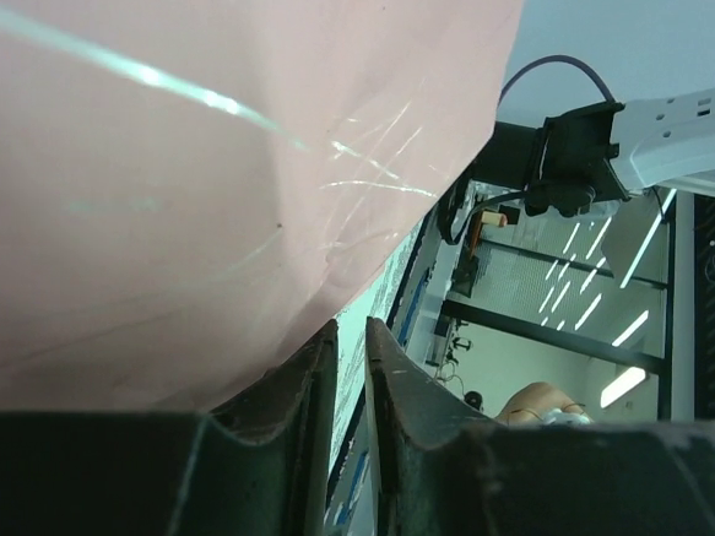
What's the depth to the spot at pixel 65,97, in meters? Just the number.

0.059

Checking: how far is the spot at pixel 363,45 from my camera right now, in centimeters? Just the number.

12.8

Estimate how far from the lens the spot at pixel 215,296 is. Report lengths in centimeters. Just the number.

9.9

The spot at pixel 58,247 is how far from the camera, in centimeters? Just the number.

6.4

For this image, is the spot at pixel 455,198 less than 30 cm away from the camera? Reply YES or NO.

NO

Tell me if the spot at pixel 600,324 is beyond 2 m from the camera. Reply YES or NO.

YES

